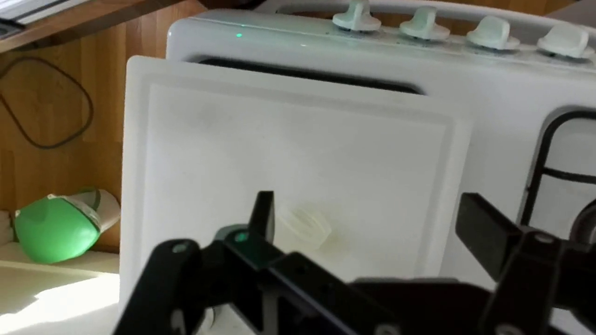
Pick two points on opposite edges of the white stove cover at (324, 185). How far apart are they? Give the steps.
Actual span ≈ 28.8 cm
Edges: (123, 179), (458, 190)
Span in pixels = √((458 − 123)² + (190 − 179)²) = 335 px
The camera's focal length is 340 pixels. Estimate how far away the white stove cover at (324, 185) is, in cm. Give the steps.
Depth = focal length × actual span / span in pixels = 340 × 28.8 / 335 = 29.2 cm
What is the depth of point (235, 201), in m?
0.299
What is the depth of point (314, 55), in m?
0.302
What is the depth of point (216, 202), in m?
0.300
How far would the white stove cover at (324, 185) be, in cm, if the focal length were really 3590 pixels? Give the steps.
Depth = focal length × actual span / span in pixels = 3590 × 28.8 / 335 = 308.6 cm
